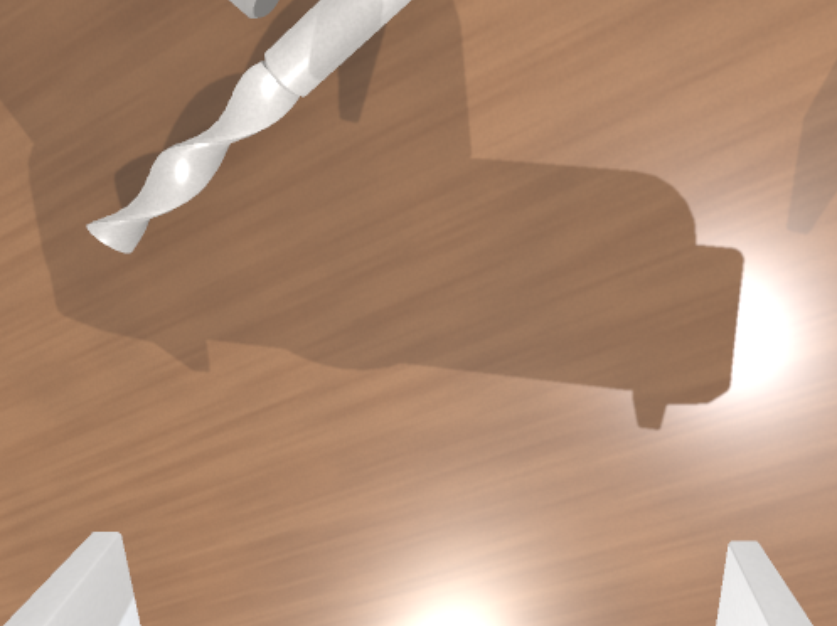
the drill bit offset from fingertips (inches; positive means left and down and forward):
1.1, -3.1, 2.2
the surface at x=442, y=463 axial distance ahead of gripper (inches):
2.2
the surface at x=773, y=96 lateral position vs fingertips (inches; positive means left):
-2.5
